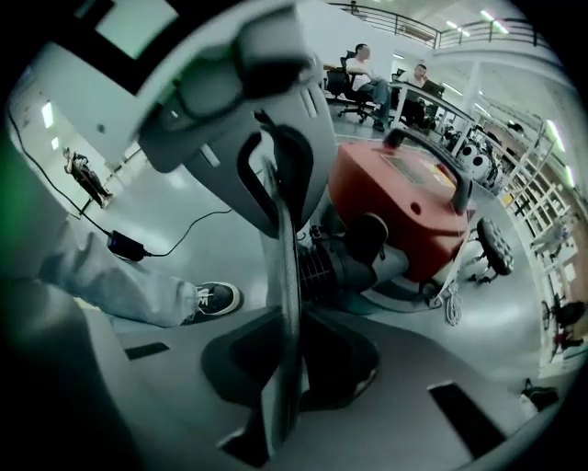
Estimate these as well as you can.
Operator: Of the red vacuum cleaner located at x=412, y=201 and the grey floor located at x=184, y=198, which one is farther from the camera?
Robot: the grey floor
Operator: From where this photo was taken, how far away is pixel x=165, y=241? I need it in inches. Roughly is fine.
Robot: 22 in
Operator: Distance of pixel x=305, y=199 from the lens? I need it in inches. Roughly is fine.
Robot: 5 in
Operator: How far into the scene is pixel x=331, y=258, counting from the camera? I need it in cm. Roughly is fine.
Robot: 13 cm
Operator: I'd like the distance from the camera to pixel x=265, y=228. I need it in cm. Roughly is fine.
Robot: 13 cm
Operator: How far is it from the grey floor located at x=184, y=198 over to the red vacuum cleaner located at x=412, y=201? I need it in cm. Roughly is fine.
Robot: 106 cm
